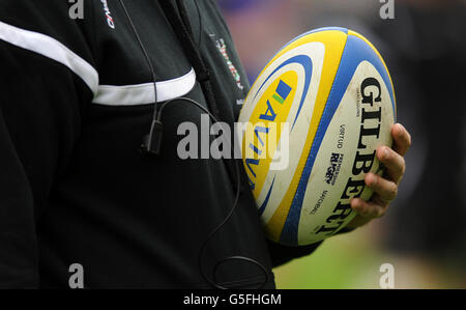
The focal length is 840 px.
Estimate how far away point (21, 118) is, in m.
0.834
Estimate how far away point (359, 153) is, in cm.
102.8
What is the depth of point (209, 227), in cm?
95.4
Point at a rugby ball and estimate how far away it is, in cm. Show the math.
Location: (315, 132)
Edge pixels: (286, 244), (342, 28)
Span in the image = √((342 - 286)² + (244 - 28)²) = 223 px
Physical span ≈ 27.5 cm
Distance from the camera = focal length · physical span / span in the image = 840 · 27.5 / 223 = 103.6 cm
